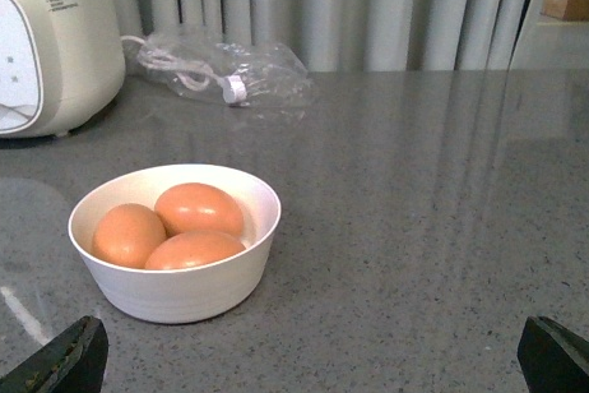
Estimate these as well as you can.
(1) Estimate how much forward motion is left before the fingertips draw even with the white bowl at pixel [172, 286]. Give it in mm. Return JSON.
Solution: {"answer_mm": 121}
(2) which way to nudge the arm for the white bowl at pixel [172, 286], left or right
Return JSON.
Solution: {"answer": "left"}
